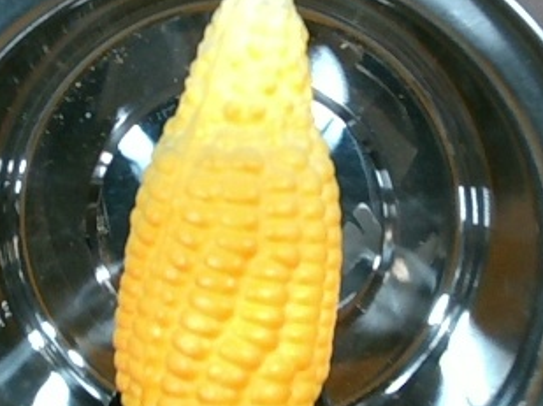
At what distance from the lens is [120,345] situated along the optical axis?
132mm

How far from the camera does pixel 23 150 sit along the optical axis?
0.255 m

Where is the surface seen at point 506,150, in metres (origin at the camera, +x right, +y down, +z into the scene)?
(0.077, -0.017, 0.221)

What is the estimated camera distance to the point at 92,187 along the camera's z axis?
287mm

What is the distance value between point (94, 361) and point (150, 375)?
17.0 cm

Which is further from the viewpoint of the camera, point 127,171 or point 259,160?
point 127,171

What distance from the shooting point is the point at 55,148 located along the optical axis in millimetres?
269

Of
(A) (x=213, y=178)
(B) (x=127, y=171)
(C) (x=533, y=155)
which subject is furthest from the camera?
(B) (x=127, y=171)

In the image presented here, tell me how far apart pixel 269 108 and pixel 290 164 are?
0.036 feet

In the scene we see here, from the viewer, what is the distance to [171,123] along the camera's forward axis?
5.21 inches

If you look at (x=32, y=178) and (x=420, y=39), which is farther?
(x=32, y=178)

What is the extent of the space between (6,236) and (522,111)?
0.193 m

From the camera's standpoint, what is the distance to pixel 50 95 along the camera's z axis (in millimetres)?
249

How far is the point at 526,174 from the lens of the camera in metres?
0.216

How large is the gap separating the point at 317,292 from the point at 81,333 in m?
0.187

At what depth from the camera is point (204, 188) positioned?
11.9cm

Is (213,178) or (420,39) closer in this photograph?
(213,178)

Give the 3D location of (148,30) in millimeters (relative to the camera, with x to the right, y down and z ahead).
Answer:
(-47, -66, 255)

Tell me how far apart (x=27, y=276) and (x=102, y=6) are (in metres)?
0.119

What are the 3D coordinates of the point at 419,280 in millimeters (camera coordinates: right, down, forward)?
(61, 32, 285)

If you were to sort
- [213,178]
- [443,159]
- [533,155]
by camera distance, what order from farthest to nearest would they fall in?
[443,159], [533,155], [213,178]

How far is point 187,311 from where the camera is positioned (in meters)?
0.120

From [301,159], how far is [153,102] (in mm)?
169
